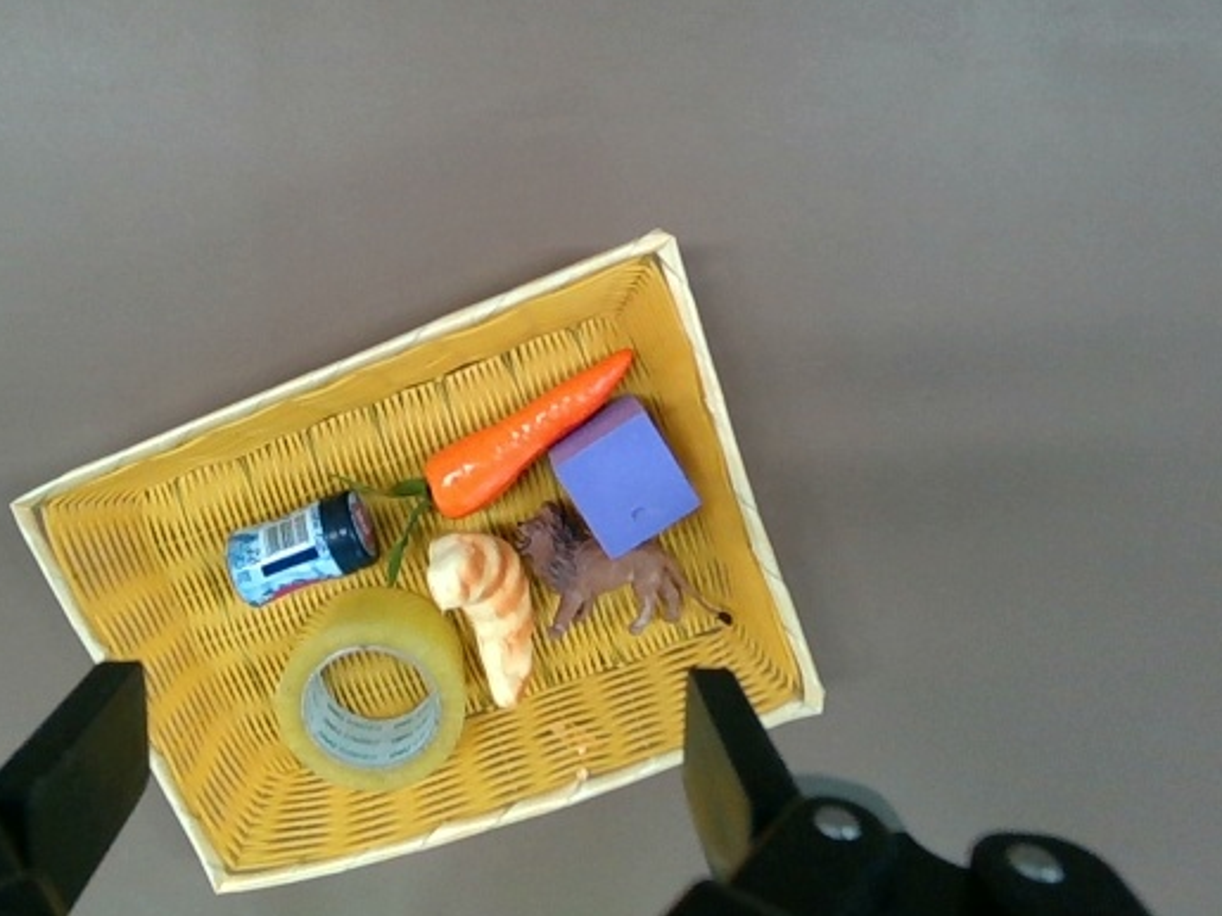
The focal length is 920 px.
For the tape at (366, 753) to be deleted by the crop, which half of the frame should be trimmed off, left or right?
Left
Is the yellow basket at (129, 530) neither left of the centre nor in the exact middle of the photo?
No
Imagine wiping the image blank with a sideways stroke beginning at the right border. Does the yellow basket at (129, 530) vanish ahead of the centre point?
No
